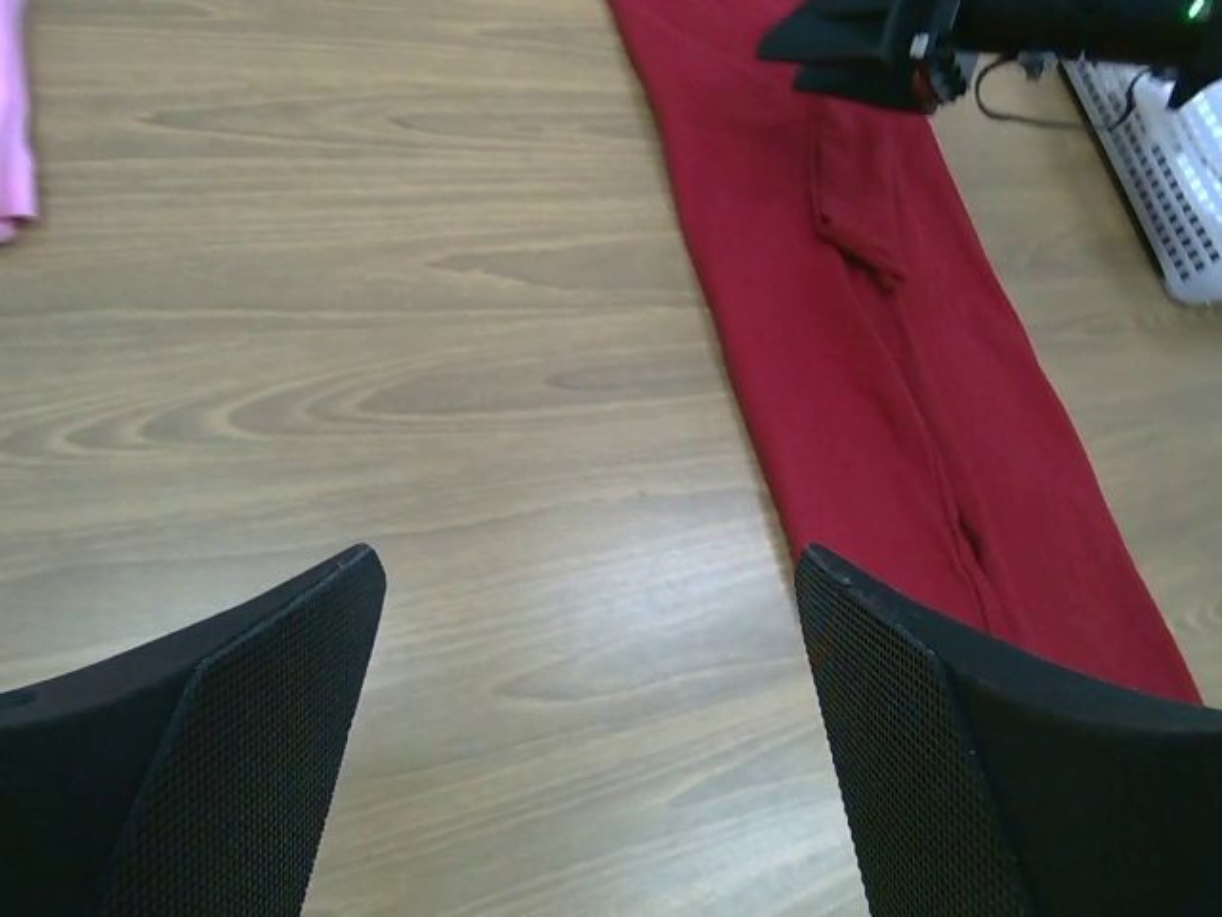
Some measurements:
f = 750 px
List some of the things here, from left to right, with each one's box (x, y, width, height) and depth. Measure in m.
- dark red cloth: [609, 0, 590, 701], 0.447 m
- white perforated basket: [1064, 61, 158, 245], 0.570 m

